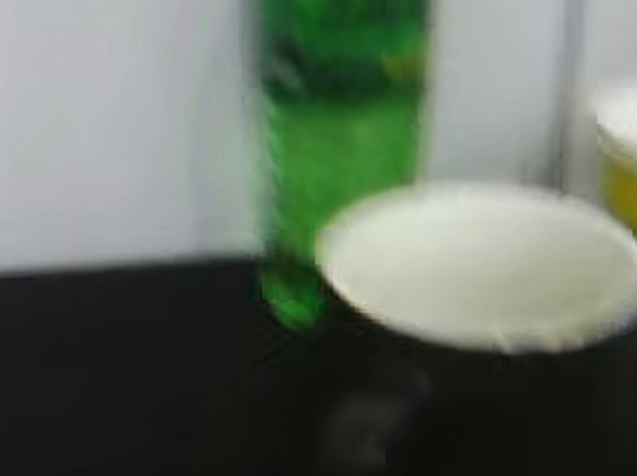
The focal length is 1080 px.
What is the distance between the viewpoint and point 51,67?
15.82 inches

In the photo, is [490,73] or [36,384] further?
[490,73]

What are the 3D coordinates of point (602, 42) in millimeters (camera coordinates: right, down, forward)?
(108, -74, 429)

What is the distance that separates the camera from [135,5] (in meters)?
0.396

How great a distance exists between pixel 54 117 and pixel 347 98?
125 millimetres

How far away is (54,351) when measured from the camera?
0.370 meters

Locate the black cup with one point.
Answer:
(488,404)

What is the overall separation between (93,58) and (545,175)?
18.7 cm

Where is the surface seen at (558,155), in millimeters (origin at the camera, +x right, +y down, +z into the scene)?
(96, -33, 449)

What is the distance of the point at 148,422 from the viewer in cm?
32.8

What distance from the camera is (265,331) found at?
38.0 centimetres

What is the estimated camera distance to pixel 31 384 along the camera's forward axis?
34.9cm

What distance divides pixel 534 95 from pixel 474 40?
3.5cm

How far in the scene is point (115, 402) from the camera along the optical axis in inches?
13.33

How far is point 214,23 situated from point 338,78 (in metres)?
0.079

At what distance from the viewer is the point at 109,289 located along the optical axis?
0.416 meters
